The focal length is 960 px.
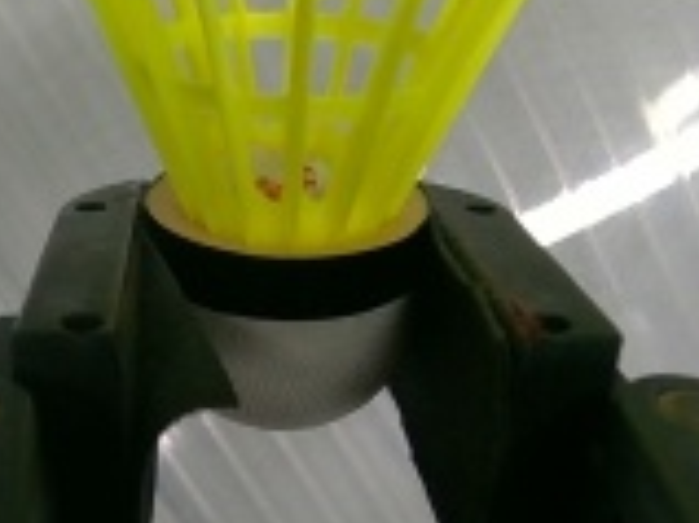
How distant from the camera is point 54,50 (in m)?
0.166

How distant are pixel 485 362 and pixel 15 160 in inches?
4.46

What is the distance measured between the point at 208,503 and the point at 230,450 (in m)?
0.012

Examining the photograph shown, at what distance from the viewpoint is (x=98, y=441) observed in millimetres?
78

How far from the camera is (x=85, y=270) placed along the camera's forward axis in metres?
0.087

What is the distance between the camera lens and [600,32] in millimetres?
188

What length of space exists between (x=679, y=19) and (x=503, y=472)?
0.437 ft

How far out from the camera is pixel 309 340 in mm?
96

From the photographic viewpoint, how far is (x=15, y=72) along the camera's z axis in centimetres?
16.5

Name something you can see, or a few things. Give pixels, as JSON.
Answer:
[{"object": "held shuttlecock", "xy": [309, 41]}]

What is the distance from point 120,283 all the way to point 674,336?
15.0 cm

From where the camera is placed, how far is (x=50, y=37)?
165 mm

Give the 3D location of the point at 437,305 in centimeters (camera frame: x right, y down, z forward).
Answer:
(0.8, 0.4, 9.7)

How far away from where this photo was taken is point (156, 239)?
9.8 cm

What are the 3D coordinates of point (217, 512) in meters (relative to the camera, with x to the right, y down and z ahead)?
(-0.028, 0.052, 0.194)
